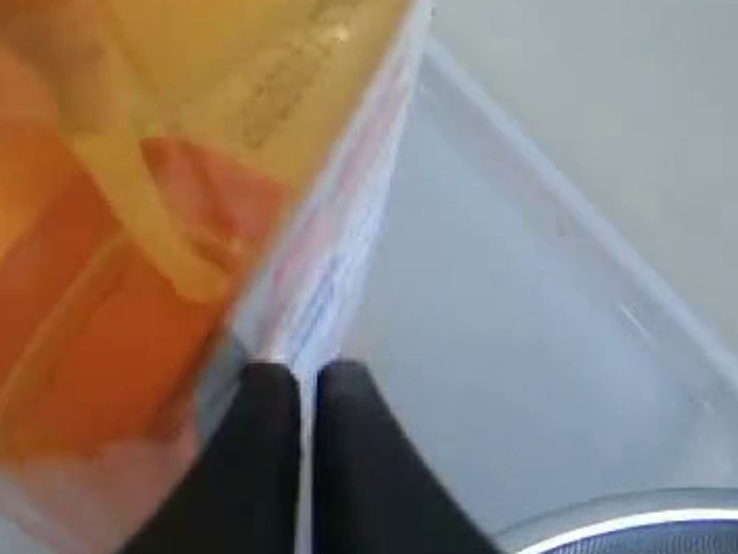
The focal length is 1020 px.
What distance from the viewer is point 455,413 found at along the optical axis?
0.290 metres

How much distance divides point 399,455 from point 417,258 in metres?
0.210

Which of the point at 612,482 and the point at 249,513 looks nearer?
the point at 249,513

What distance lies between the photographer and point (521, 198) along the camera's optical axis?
314mm

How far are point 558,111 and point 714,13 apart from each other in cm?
7.1

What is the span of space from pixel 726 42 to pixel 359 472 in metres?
0.296

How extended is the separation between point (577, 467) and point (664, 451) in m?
0.025

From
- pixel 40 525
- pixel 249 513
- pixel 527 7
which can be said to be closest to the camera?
pixel 249 513

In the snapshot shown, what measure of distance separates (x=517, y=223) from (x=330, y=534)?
0.759 ft

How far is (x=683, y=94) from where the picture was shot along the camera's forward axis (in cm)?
33.5

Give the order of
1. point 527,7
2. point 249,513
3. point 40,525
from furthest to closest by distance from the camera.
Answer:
1. point 527,7
2. point 40,525
3. point 249,513

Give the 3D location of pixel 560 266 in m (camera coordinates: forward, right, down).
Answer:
(0.308, 0.057, -0.003)

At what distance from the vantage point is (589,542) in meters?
0.202

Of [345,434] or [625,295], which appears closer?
[345,434]

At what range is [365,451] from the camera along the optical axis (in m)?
0.096

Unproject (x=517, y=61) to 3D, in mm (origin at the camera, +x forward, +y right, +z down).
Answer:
(332, 49, -71)

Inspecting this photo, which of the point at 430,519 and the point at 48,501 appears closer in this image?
the point at 430,519

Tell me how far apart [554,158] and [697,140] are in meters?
0.048

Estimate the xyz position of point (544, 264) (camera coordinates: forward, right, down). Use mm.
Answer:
(308, 52, -4)

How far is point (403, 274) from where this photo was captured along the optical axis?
11.92 inches

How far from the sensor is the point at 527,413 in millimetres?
292

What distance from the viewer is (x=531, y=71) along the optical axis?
13.04 inches

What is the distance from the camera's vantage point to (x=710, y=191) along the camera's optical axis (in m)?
0.322
